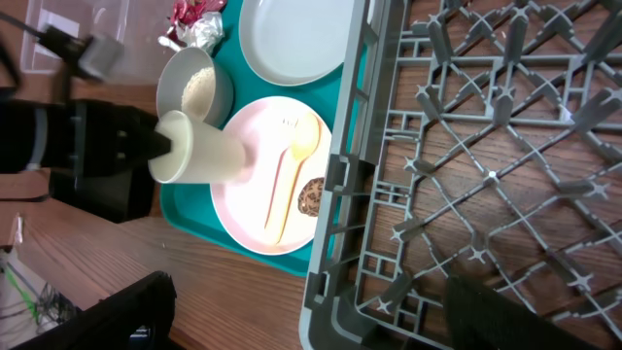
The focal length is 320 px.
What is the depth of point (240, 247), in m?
0.40
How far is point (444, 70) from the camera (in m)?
0.29
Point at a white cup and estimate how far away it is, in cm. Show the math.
Location: (204, 159)
Edges: (192, 182), (204, 123)
Span in the image = sqrt((204 - 192)^2 + (182 - 123)^2) = 60 px
Real span: about 6.4 cm
Depth = focal length * real span / span in the image = 320 * 6.4 / 60 = 34.1 cm
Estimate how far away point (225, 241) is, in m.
0.41
